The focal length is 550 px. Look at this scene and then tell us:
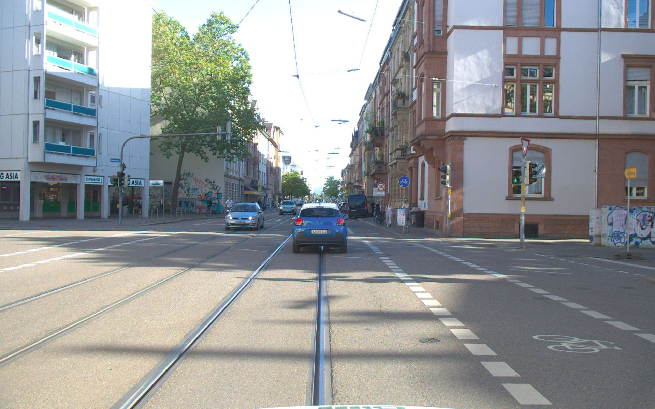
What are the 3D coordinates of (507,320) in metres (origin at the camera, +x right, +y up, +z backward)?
(2.30, -1.50, -7.25)

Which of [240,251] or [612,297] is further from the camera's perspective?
[240,251]

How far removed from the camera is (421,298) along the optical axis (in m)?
8.91

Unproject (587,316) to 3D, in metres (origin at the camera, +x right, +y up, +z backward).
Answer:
(3.60, -1.55, -7.77)

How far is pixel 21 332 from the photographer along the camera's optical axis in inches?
249

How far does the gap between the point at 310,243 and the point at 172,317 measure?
29.9ft

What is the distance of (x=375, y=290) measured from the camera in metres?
9.66

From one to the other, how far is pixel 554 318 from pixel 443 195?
2120cm

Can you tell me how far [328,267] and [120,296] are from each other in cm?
551

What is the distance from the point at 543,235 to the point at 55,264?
21.1 m

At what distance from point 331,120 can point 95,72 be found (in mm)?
21127

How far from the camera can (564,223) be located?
26634mm

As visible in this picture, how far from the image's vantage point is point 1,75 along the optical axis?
36.9m

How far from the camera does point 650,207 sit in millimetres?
22288

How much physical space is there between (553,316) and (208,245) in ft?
44.3

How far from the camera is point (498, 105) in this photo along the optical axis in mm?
26633

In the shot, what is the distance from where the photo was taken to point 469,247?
2085 cm

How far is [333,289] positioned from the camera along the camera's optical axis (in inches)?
385

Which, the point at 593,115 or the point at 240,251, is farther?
the point at 593,115

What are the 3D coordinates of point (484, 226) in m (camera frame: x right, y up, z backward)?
(7.32, -1.15, -26.53)

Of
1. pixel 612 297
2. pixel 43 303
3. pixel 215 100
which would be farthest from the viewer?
pixel 215 100

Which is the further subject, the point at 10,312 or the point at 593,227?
the point at 593,227

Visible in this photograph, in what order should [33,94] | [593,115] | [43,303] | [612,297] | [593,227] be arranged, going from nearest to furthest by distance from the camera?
[43,303], [612,297], [593,227], [593,115], [33,94]
